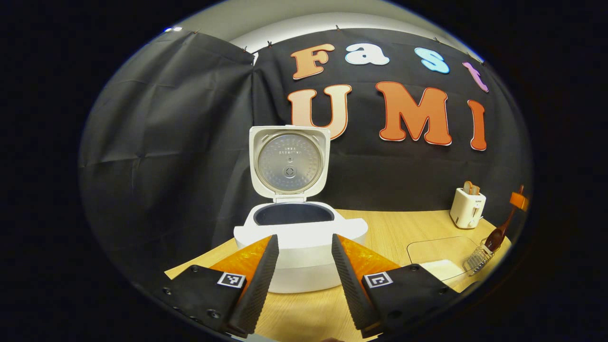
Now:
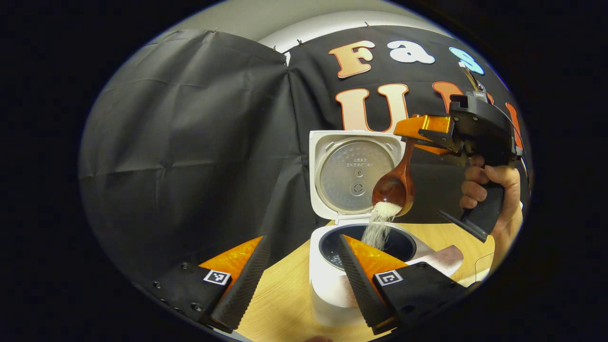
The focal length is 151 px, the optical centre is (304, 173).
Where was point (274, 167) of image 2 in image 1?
[230, 159]
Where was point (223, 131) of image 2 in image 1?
[188, 127]
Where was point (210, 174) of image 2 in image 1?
[176, 163]
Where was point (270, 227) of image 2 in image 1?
[227, 212]
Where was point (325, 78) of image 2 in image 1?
[283, 78]
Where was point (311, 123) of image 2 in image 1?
[266, 119]
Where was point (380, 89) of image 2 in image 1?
[326, 89]
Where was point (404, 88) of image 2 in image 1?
[348, 88]
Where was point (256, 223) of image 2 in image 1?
[216, 207]
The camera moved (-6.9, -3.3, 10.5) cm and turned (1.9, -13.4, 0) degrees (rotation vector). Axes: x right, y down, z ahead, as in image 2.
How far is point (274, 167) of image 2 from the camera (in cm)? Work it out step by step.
In image 1: (230, 159)
Lens distortion: small
With the camera's turn undone = (230, 159) rotated by (-1.9, 13.4, 0) degrees = (270, 165)
Disparity in x = 270 - 274 = -4 px, too small to triangulate
Estimated depth ≈ 70.5 cm
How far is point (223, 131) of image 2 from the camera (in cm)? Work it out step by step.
In image 1: (188, 127)
Lens distortion: too large to triangulate
Estimated depth ≈ 52.4 cm
